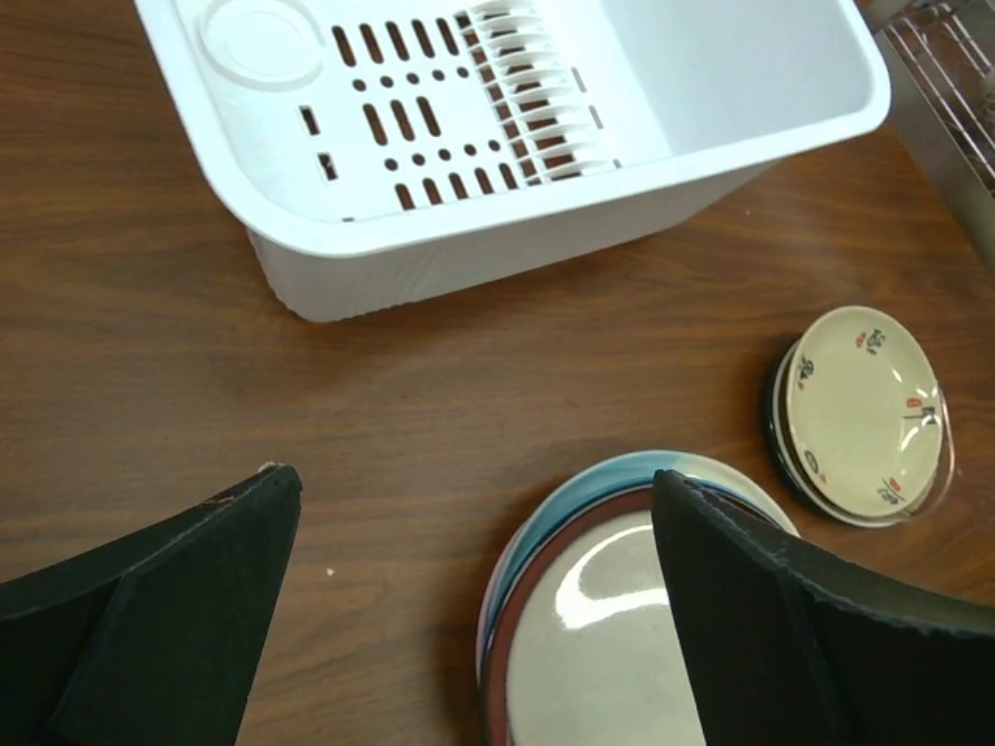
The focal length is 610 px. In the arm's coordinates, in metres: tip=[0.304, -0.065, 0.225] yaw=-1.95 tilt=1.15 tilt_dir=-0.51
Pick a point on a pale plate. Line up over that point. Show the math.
Pale plate: at (862, 395)
Where the gripper would land: (377, 521)
Offset right in the image ≈ 0.353 m
Offset up in the image ≈ 0.099 m
Image right, in the arm's axes = (cos(yaw), sin(yaw)) = (cos(-1.95), sin(-1.95)) = (-0.370, -0.929)
Image up, in the arm's axes = (-sin(yaw), cos(yaw)) = (0.929, -0.370)
Move = offset right * image right + offset up * image up = 0.353 * (-0.370, -0.929) + 0.099 * (0.929, -0.370) = (-0.039, -0.365) m
Target = tip + move = (0.304, -0.065) + (-0.039, -0.365) = (0.265, -0.430) m
Length of the move = sqrt((-0.039)^2 + (-0.365)^2) = 0.367 m
Lined up already (within 0.02 m)? 0.367 >= 0.02, so no
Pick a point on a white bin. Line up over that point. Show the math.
White bin: at (406, 151)
Where the gripper would land: (377, 521)
Offset right in the image ≈ 0.001 m
Offset up in the image ≈ 0.225 m
Image right, in the arm's axes = (cos(yaw), sin(yaw)) = (cos(-1.95), sin(-1.95)) = (-0.370, -0.929)
Image up, in the arm's axes = (-sin(yaw), cos(yaw)) = (0.929, -0.370)
Move = offset right * image right + offset up * image up = 0.001 * (-0.370, -0.929) + 0.225 * (0.929, -0.370) = (0.209, -0.084) m
Target = tip + move = (0.304, -0.065) + (0.209, -0.084) = (0.513, -0.149) m
Length of the move = sqrt(0.209^2 + (-0.084)^2) = 0.225 m
Lined up already (within 0.02 m)? 0.225 >= 0.02, so no
